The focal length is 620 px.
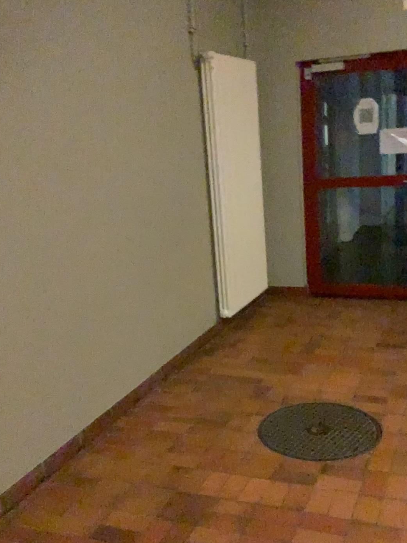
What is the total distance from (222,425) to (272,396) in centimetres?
46

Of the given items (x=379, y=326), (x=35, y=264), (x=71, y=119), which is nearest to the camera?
(x=35, y=264)

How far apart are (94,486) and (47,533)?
1.16ft

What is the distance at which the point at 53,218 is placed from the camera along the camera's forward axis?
3126 millimetres

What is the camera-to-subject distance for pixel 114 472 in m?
3.02

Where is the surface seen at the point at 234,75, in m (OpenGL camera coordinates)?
(0.25, 1.56, -4.95)

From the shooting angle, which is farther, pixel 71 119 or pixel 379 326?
pixel 379 326

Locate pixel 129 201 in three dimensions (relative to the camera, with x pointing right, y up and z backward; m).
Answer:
(-0.45, 0.43, -3.78)

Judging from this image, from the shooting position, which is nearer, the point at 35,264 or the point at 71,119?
the point at 35,264

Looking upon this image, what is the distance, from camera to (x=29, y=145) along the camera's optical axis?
295cm

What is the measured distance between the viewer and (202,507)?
269 cm

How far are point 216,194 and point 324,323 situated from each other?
4.37 ft

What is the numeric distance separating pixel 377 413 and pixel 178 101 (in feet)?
8.18

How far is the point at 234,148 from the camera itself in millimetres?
4931

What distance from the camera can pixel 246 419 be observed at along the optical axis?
137 inches

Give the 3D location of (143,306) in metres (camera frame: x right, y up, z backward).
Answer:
(-0.38, -0.22, -3.99)

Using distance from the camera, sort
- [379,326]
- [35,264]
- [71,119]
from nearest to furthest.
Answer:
[35,264], [71,119], [379,326]

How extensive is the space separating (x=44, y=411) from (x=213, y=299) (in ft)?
6.71

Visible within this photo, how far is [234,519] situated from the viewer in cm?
259

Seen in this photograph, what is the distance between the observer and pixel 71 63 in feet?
10.6

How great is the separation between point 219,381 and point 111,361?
0.77m

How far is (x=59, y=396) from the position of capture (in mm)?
3189
